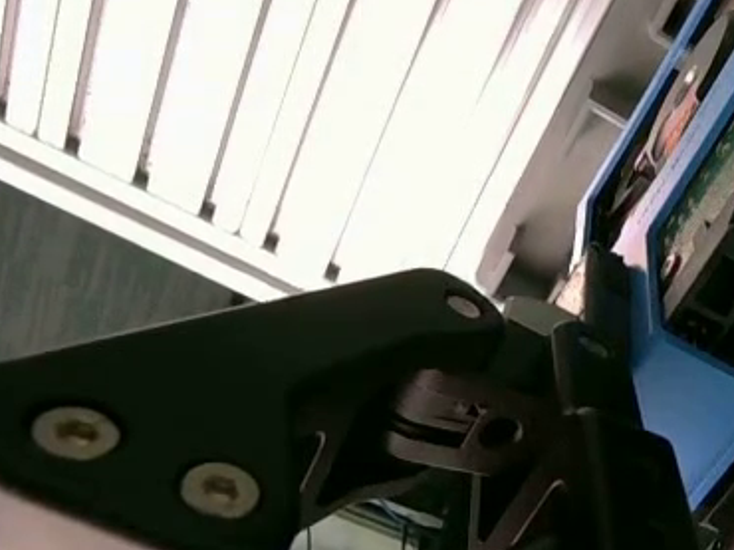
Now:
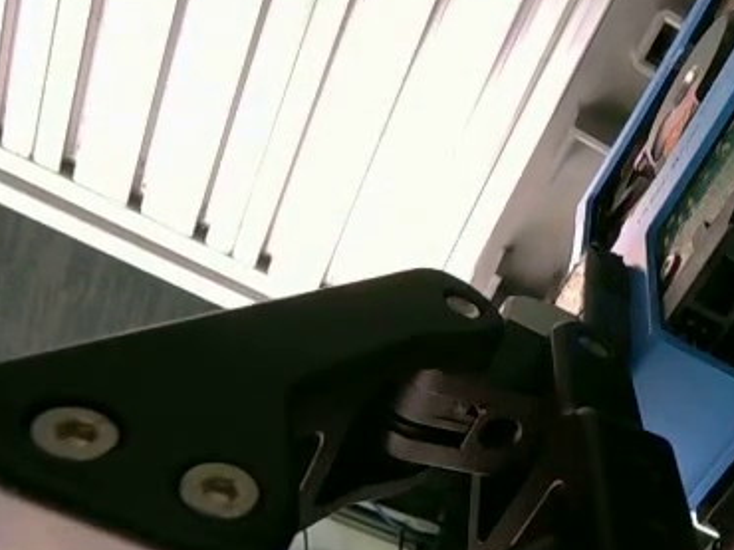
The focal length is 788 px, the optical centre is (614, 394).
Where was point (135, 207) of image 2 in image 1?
[141, 185]
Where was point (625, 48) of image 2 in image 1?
[641, 21]
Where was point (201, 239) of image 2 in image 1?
[208, 218]
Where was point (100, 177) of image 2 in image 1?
[105, 155]
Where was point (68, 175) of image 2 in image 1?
[73, 152]
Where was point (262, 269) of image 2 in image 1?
[270, 248]
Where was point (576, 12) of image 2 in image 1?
out of view
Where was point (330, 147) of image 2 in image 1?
[339, 124]
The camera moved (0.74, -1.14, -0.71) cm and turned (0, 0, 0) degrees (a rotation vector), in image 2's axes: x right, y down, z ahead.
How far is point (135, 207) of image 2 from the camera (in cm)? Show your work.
Same point in image 1: (141, 185)
Lens distortion: small
With the camera's turn undone = (141, 185) rotated by (0, 0, 0) degrees = (141, 185)
Parallax in y = 185 - 207 = -22 px
Pixels from centre = 185 - 394 = -209 px
Depth = (focal length * move down - pixels from centre * move ahead) / parallax = (788 * (-1.14) - (-209) * (-0.71)) / (-22) = (-898.32 - 148.39) / (-22) = -1046.71 / (-22) = 47.6 cm
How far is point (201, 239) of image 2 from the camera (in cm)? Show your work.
Same point in image 1: (208, 218)
Lens distortion: small
With the camera's turn undone = (208, 218) rotated by (0, 0, 0) degrees = (208, 218)
Parallax in y = 218 - 239 = -21 px
Pixels from centre = 218 - 394 = -176 px
Depth = (focal length * move down - pixels from centre * move ahead) / parallax = (788 * (-1.14) - (-176) * (-0.71)) / (-21) = (-898.32 - 124.96) / (-21) = -1023.28 / (-21) = 48.7 cm
